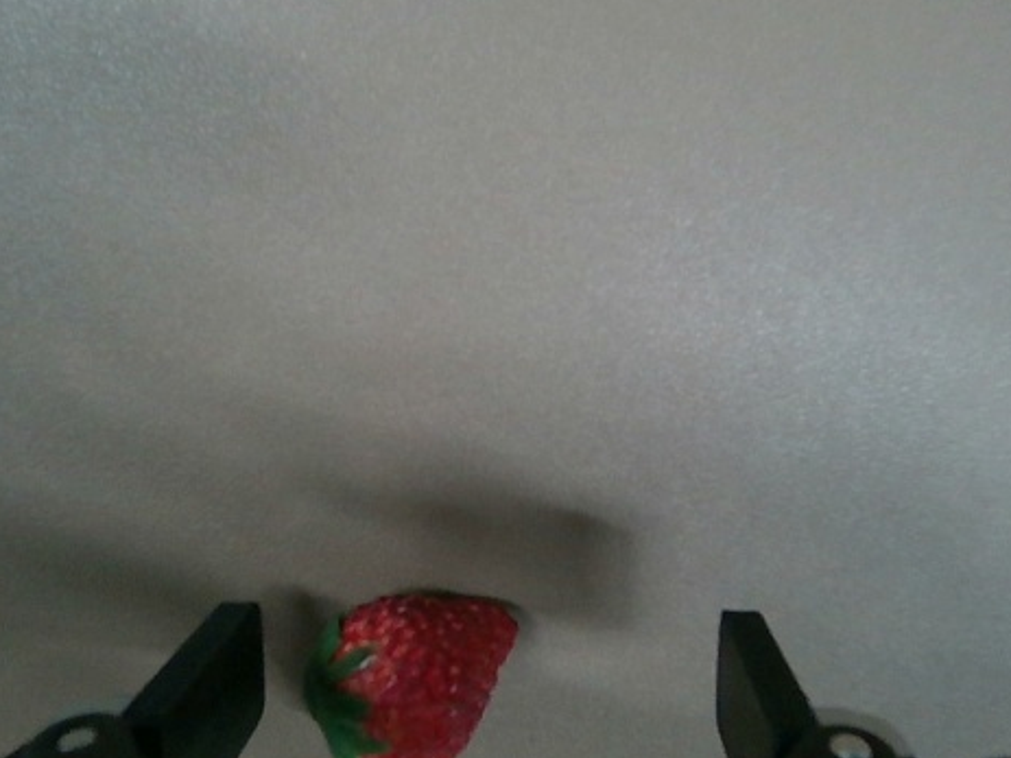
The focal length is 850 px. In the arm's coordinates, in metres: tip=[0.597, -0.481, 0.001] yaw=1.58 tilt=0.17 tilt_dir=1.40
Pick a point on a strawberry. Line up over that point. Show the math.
Strawberry: pixel (402, 667)
Spot straight below the gripper: (491, 663)
Gap right in the image: about -0.017 m
Gap up in the image: about 0.008 m
Image right, in the arm's axes = (cos(yaw), sin(yaw)) = (cos(1.58), sin(1.58)) = (-0.009, 1.000)
Image up, in the arm's axes = (-sin(yaw), cos(yaw)) = (-1.000, -0.009)
Move = gap right * image right + gap up * image up = -0.017 * (-0.009, 1.000) + 0.008 * (-1.000, -0.009) = (-0.008, -0.017) m
New position = tip + move = (0.597, -0.481) + (-0.008, -0.017) = (0.589, -0.498) m
Length of the move = sqrt((-0.008)^2 + (-0.017)^2) = 0.019 m
Lined up before the move (within 0.02 m)? 0.019 < 0.02, so yes
